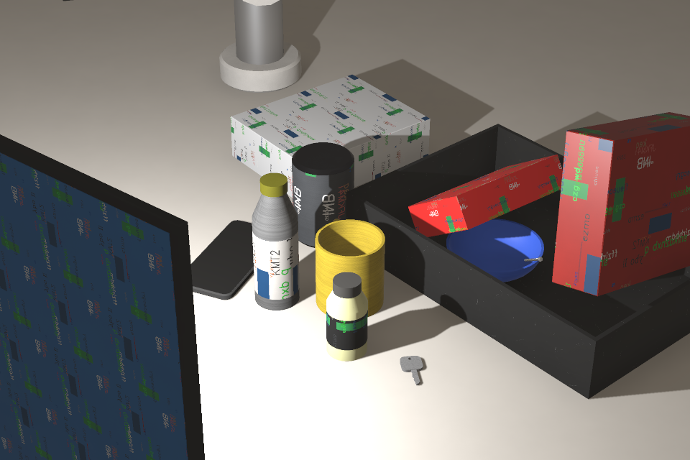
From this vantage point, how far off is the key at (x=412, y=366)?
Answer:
approx. 1.41 m
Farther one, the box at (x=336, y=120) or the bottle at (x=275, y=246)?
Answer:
the box
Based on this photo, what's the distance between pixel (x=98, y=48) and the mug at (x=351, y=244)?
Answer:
approx. 0.74 m
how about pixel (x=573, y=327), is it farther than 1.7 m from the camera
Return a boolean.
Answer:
false
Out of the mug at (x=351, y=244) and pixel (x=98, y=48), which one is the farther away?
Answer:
pixel (x=98, y=48)
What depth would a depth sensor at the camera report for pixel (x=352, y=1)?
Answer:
approx. 2.24 m
